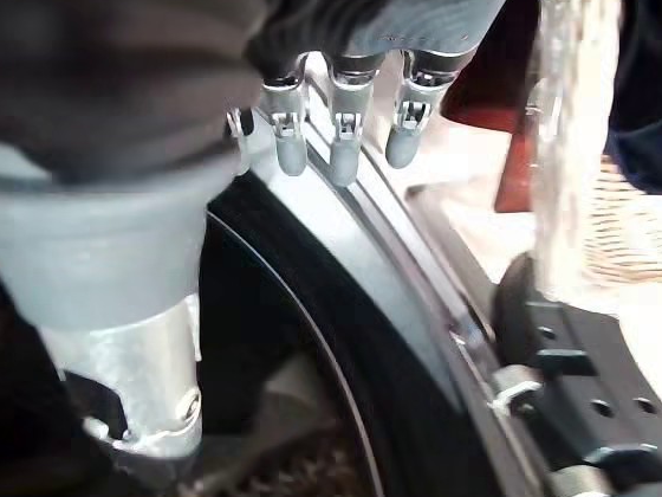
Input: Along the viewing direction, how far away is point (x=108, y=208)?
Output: 5.2 centimetres
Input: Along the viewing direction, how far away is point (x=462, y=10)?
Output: 8.0 centimetres
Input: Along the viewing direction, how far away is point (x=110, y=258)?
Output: 5.9 centimetres
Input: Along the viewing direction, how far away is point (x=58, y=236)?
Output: 5.3 centimetres
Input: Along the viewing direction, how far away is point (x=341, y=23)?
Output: 7.4 centimetres
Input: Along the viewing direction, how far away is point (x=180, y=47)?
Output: 4.7 centimetres
